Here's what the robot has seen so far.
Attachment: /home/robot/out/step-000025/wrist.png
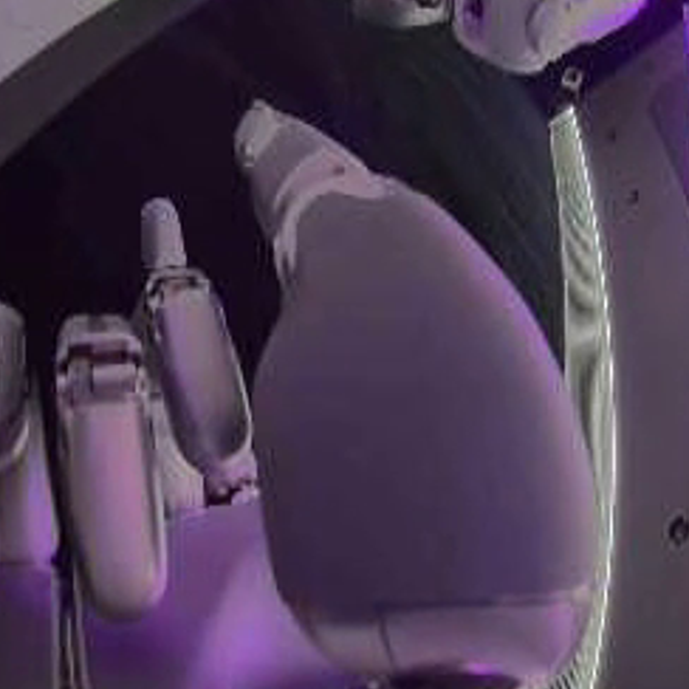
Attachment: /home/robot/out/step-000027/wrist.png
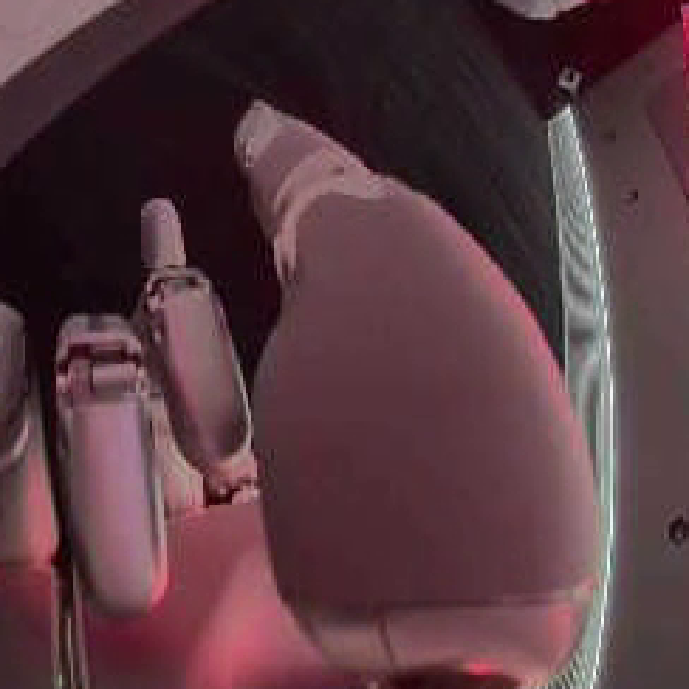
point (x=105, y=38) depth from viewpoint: 22.7 centimeters
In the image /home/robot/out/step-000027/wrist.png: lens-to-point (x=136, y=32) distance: 26.5 centimeters
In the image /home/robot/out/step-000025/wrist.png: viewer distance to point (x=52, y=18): 14.7 centimeters
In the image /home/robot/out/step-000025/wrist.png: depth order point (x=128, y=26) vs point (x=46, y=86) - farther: point (x=128, y=26)
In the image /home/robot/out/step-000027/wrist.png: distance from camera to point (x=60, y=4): 14.4 centimeters
